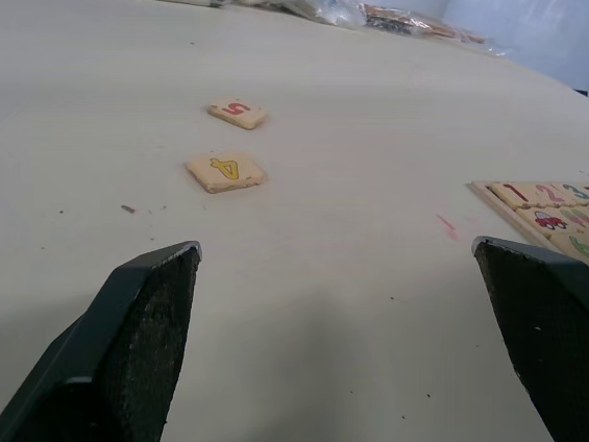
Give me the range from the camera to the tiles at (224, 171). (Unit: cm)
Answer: Around 21.5cm.
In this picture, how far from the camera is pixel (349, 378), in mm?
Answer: Roughly 136mm.
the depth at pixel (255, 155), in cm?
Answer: Pixel (255, 155) sits about 24.2cm away.
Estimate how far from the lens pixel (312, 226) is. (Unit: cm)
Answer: It's about 20.0cm away.
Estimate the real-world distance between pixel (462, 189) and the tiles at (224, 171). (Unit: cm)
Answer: roughly 16.6cm
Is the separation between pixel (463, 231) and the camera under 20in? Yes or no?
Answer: Yes
